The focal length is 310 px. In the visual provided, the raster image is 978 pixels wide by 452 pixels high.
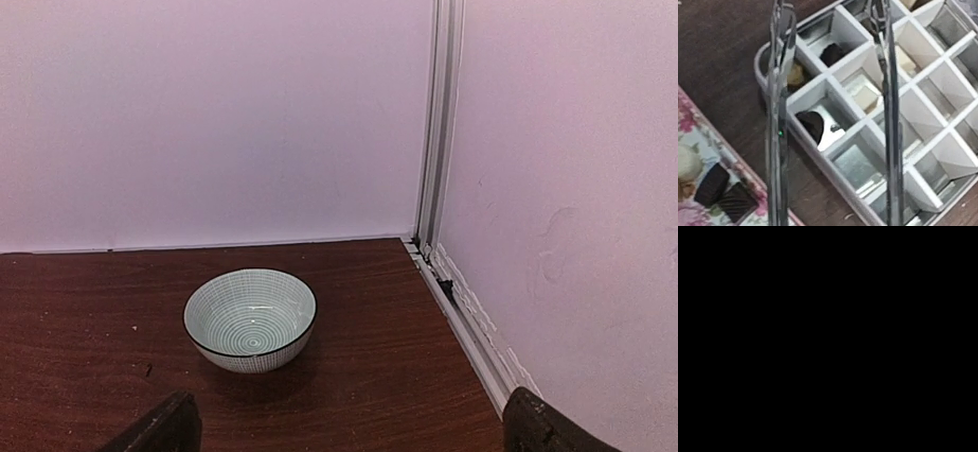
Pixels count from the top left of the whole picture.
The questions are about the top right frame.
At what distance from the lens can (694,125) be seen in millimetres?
259

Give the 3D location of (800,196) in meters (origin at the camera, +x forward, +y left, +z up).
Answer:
(0.257, 0.023, -0.070)

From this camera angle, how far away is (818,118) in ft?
0.842

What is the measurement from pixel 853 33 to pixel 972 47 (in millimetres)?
114

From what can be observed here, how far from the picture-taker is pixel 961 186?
227mm

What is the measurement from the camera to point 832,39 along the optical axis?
29.5cm

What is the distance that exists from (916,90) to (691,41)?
0.216 m

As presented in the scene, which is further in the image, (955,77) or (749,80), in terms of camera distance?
(749,80)

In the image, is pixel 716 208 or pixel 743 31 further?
pixel 743 31

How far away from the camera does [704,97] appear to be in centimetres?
27.4

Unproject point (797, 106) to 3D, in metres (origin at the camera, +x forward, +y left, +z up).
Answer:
(0.244, 0.024, 0.005)

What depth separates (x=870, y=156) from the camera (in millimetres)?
264

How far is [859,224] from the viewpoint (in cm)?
25.4

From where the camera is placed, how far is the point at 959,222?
0.263 m

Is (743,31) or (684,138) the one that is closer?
(684,138)

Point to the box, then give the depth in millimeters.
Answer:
(948, 170), 264 millimeters

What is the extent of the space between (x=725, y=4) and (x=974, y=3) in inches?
10.84

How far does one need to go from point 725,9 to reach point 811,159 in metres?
0.176
